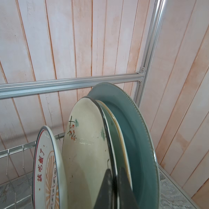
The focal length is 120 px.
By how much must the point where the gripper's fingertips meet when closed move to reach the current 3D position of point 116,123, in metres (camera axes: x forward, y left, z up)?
(0.032, -0.005, 0.034)

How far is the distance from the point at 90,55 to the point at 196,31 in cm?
40.1

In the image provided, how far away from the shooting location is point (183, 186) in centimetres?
53.8

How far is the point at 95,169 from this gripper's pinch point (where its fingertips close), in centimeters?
5.5

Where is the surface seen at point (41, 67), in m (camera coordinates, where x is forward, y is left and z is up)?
(0.420, 0.210, 0.117)

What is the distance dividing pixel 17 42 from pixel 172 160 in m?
0.78

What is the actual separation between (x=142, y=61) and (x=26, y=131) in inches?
23.68

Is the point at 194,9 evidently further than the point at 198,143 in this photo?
No

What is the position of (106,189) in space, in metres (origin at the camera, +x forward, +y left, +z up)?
(0.070, -0.001, -0.048)

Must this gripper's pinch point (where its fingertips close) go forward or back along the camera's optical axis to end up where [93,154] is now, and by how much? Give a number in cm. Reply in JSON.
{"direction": "forward", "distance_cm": 5.5}

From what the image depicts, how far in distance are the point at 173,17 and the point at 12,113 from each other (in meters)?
0.70

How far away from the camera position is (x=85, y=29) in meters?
0.43

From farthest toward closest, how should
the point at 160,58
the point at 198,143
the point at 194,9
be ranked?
the point at 160,58
the point at 198,143
the point at 194,9

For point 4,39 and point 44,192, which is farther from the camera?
point 4,39

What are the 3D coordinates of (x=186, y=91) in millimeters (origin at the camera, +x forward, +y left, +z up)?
(465, -347, 49)

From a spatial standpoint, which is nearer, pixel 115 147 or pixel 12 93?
pixel 115 147

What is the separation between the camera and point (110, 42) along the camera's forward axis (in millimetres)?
487

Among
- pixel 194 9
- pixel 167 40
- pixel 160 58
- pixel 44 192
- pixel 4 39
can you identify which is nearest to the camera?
pixel 44 192

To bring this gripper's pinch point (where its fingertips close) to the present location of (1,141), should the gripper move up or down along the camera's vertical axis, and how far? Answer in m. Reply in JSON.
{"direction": "down", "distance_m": 0.072}

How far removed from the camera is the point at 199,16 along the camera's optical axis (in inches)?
15.29

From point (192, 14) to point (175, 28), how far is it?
64 millimetres

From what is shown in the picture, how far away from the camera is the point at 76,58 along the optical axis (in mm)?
458

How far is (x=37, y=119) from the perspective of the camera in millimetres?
489

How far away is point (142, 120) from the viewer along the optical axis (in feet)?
0.40

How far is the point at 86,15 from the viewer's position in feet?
1.35

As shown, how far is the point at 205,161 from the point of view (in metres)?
0.44

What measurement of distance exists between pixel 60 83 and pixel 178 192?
26.17 inches
